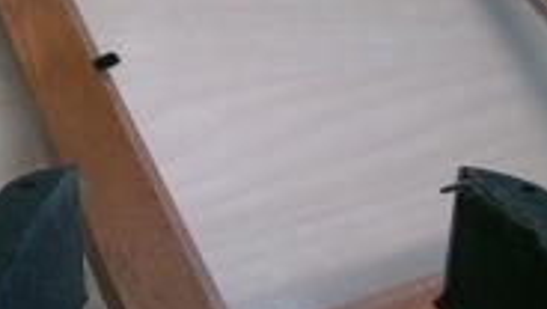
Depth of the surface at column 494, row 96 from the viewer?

289 millimetres

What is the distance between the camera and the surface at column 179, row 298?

122 millimetres

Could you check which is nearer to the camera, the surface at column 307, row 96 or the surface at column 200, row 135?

the surface at column 200, row 135

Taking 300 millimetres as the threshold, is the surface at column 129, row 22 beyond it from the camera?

no

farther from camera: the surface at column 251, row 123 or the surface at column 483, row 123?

the surface at column 483, row 123

